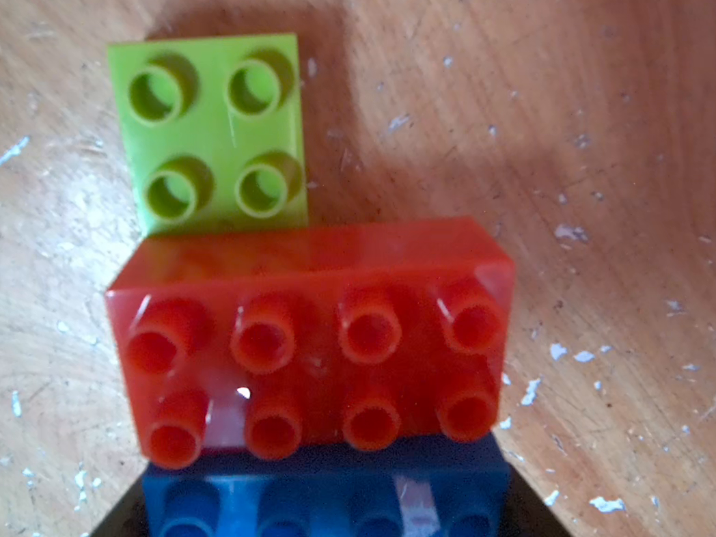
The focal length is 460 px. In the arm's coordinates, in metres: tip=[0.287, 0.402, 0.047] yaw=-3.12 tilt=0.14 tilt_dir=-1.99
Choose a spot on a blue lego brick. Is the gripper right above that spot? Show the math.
Blue lego brick: at (418, 489)
Where the gripper would land: (332, 490)
Gap right in the image ≈ 0.014 m
Gap up in the image ≈ 0.013 m
Image right, in the arm's axes = (cos(yaw), sin(yaw)) = (cos(-3.12), sin(-3.12)) = (-1.000, -0.022)
Image up, in the arm's axes = (-sin(yaw), cos(yaw)) = (0.022, -1.000)
Move = gap right × image right + gap up × image up = 0.014 × (-1.000, -0.022) + 0.013 × (0.022, -1.000) = (-0.014, -0.013) m
Goal = tip + move = (0.287, 0.402) + (-0.014, -0.013) = (0.273, 0.389) m
Distance to move = √((-0.014)² + (-0.013)²) = 0.019 m
Lined up (within 0.02 m)? 0.019 < 0.02, so yes
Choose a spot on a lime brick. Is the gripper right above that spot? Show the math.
Lime brick: at (208, 96)
Where the gripper would land: (332, 490)
Gap right in the image ≈ -0.021 m
Gap up in the image ≈ 0.072 m
Image right, in the arm's axes = (cos(yaw), sin(yaw)) = (cos(-3.12), sin(-3.12)) = (-1.000, -0.022)
Image up, in the arm's axes = (-sin(yaw), cos(yaw)) = (0.022, -1.000)
Move = gap right × image right + gap up × image up = -0.021 × (-1.000, -0.022) + 0.072 × (0.022, -1.000) = (0.023, -0.072) m
Goal = tip + move = (0.287, 0.402) + (0.023, -0.072) = (0.310, 0.330) m
Distance to move = √(0.023² + (-0.072)²) = 0.076 m
Lined up (within 0.02 m)? 0.076 ≥ 0.02, so no
